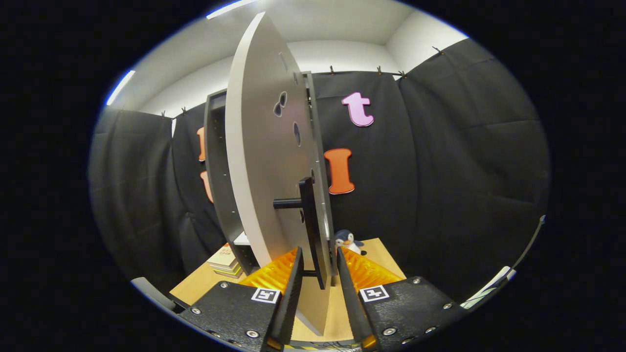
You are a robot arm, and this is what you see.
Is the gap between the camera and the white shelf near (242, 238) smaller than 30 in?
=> Yes
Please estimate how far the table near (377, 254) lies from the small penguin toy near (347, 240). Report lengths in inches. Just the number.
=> 7.1
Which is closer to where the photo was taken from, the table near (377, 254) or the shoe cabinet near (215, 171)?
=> shoe cabinet
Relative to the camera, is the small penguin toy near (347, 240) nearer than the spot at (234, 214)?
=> No
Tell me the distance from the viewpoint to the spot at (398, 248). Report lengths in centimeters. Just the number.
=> 101.5
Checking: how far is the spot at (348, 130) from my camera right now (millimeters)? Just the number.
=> 930
